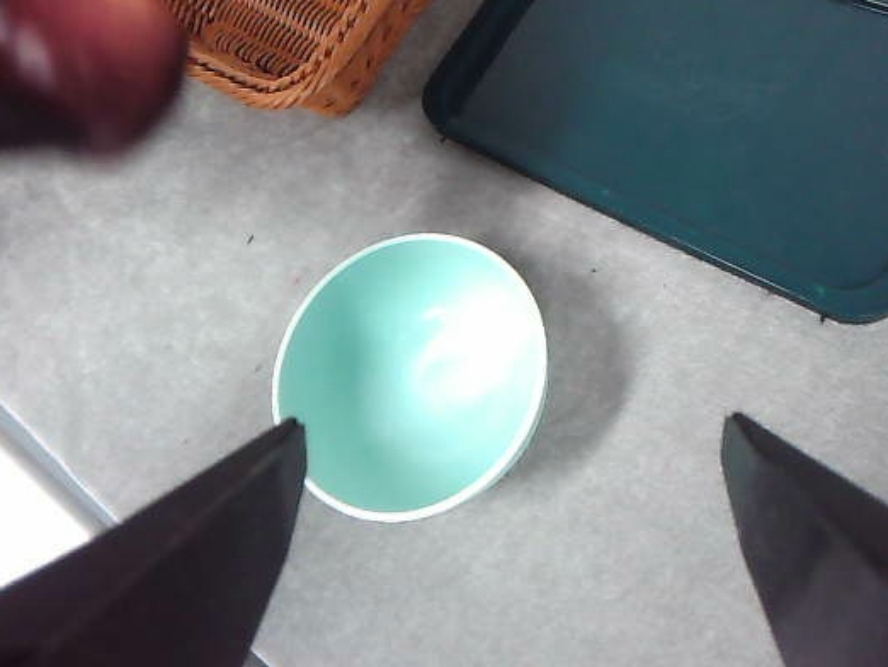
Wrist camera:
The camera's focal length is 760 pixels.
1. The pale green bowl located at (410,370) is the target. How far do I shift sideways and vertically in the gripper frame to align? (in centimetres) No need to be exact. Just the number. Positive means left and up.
(5, -12)
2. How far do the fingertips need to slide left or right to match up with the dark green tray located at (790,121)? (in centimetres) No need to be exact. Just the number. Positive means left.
-13
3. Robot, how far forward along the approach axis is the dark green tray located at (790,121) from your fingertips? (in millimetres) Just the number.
262
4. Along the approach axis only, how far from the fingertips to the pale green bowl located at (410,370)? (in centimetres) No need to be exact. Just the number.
22
